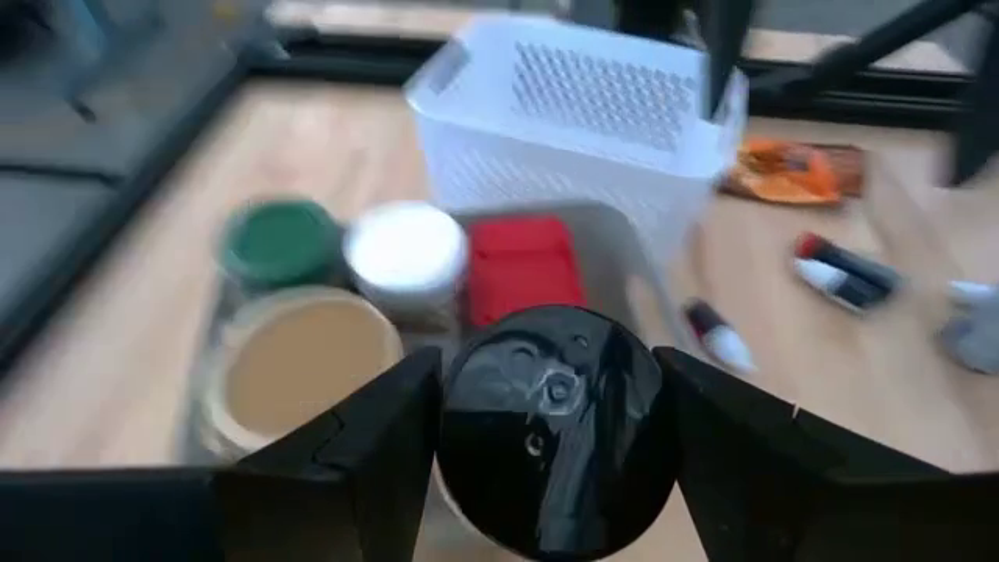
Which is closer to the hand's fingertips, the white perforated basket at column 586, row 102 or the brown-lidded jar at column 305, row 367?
the brown-lidded jar
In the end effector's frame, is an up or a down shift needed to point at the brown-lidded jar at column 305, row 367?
down
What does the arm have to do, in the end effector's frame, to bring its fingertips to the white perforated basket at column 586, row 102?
right by 5.5 centimetres, up by 5.5 centimetres, forward by 33.9 centimetres
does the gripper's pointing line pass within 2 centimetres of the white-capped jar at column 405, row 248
no
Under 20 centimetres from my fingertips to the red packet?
yes
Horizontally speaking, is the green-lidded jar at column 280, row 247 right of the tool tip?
no
